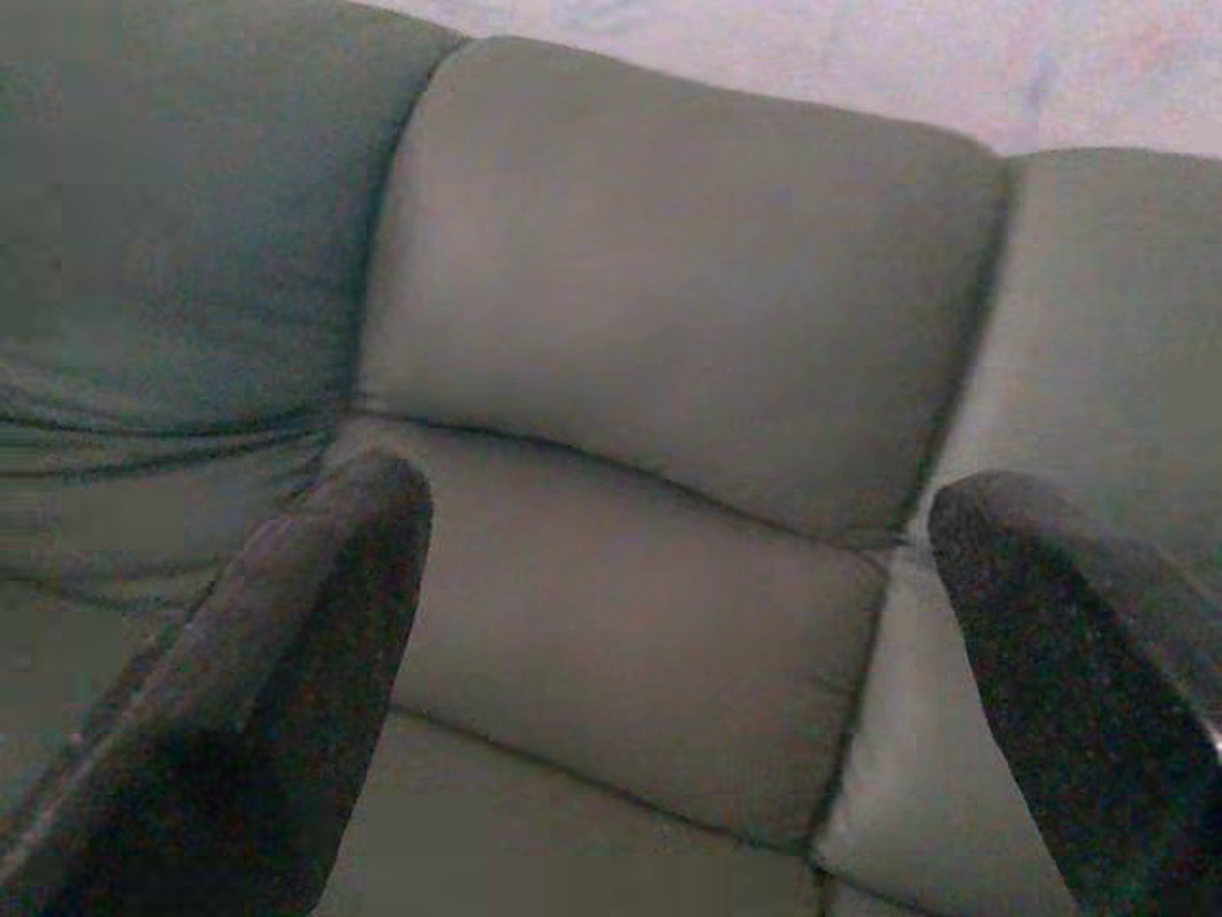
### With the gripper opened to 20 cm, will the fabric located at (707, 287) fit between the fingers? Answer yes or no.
No.

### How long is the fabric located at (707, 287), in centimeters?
Around 48.9 cm.

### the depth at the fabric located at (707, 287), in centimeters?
Around 58.8 cm.

